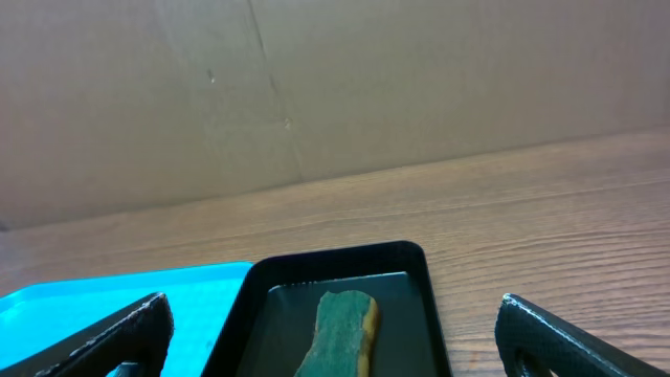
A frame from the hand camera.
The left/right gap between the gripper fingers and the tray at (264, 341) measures 7 cm left.
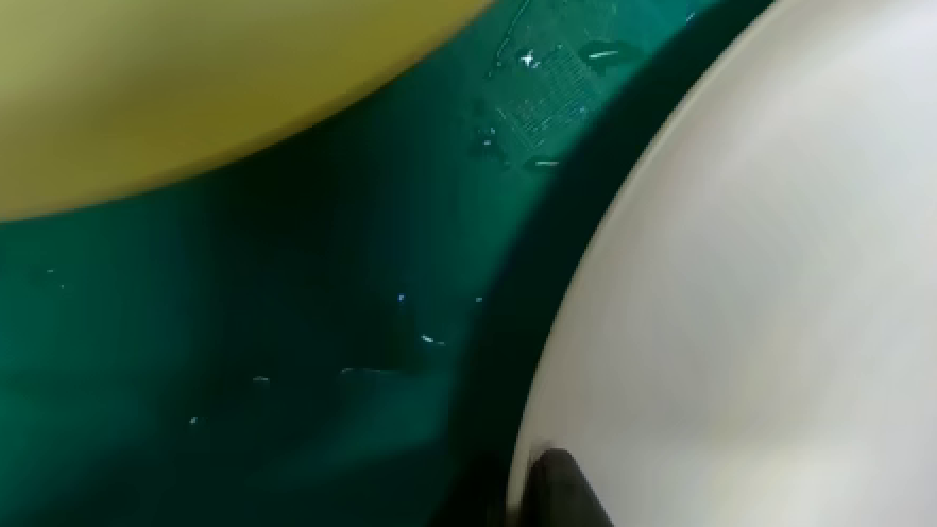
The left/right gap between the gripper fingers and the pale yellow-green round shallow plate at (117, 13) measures 5 cm left.
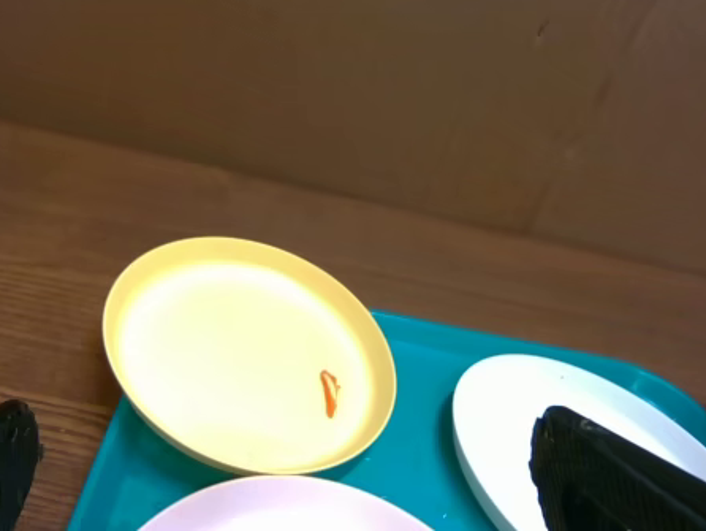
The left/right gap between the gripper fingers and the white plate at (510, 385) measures 16 cm right.
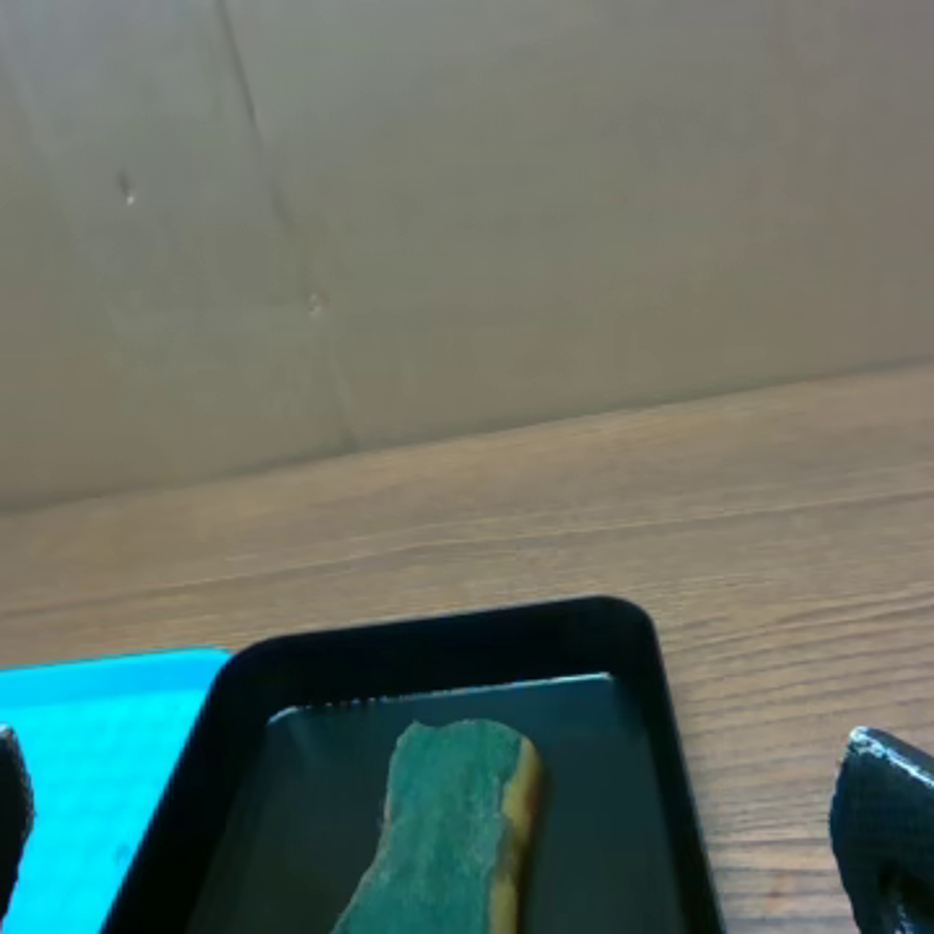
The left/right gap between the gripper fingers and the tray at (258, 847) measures 7 cm left.
